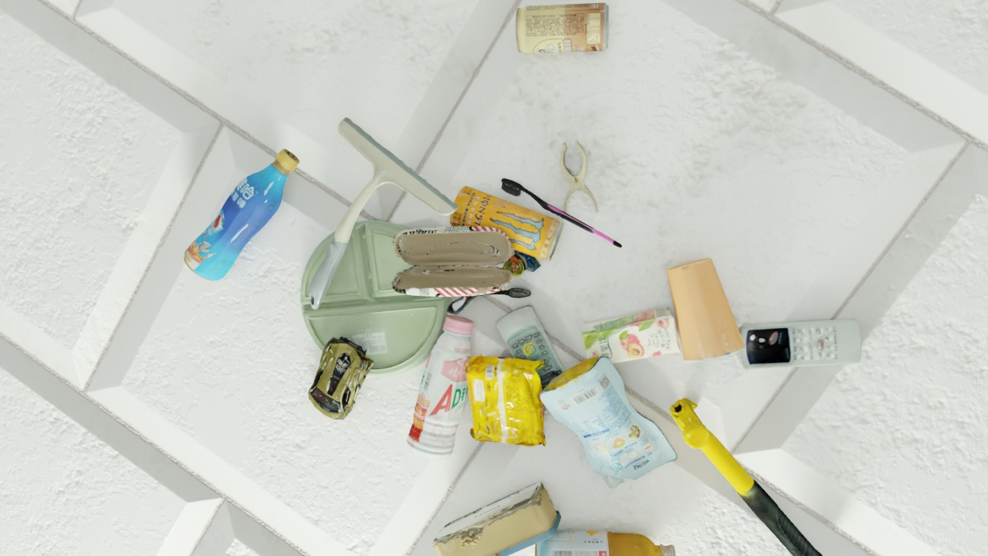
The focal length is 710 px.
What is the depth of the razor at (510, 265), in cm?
96.1
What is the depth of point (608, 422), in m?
0.935
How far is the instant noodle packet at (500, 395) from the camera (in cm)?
97.3
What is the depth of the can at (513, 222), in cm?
94.9
